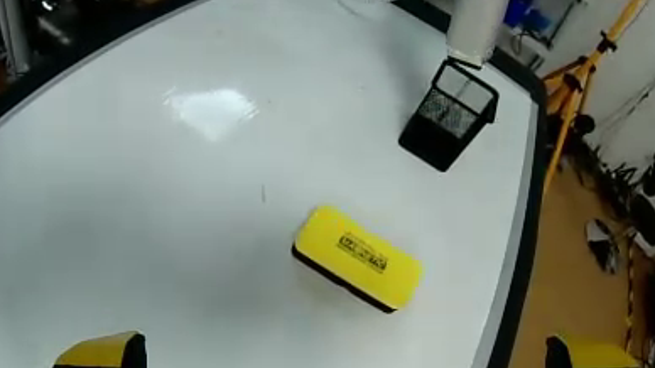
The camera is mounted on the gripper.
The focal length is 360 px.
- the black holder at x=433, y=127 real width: 2.8 in.
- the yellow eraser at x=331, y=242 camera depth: 11.7 in.
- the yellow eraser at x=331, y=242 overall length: 4.3 in.
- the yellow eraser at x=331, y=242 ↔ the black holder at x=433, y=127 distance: 7.4 in.
